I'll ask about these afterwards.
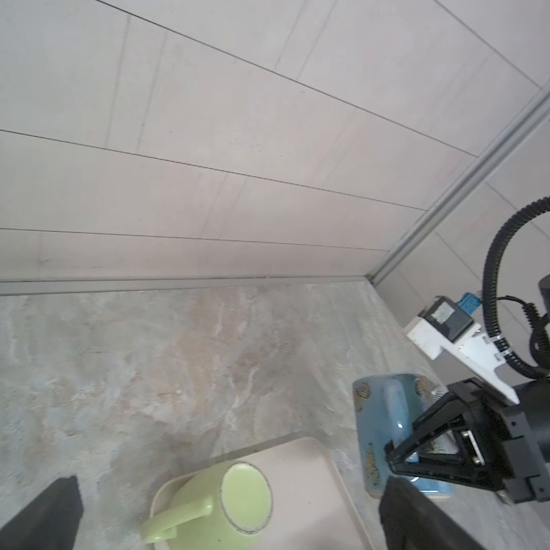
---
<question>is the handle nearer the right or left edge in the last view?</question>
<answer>left</answer>
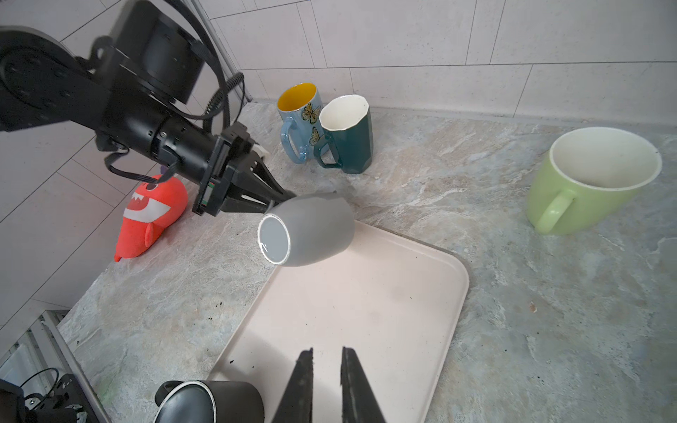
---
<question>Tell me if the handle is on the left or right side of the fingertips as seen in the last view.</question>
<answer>right</answer>
